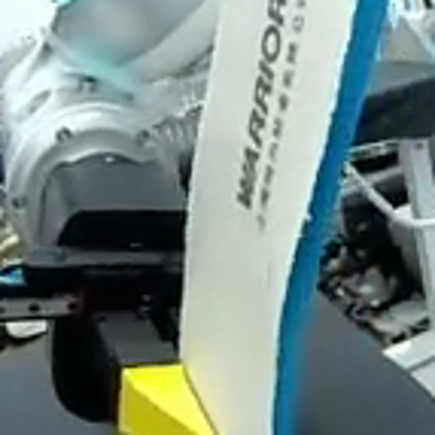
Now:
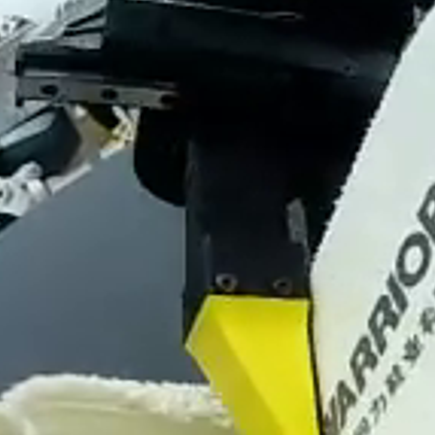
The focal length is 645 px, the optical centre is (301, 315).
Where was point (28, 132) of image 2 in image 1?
hidden
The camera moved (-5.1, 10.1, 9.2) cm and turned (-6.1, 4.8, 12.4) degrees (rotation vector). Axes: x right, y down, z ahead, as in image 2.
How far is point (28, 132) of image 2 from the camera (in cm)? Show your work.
Same point in image 1: hidden, so can't triangulate
Estimated depth ~ 144.1 cm
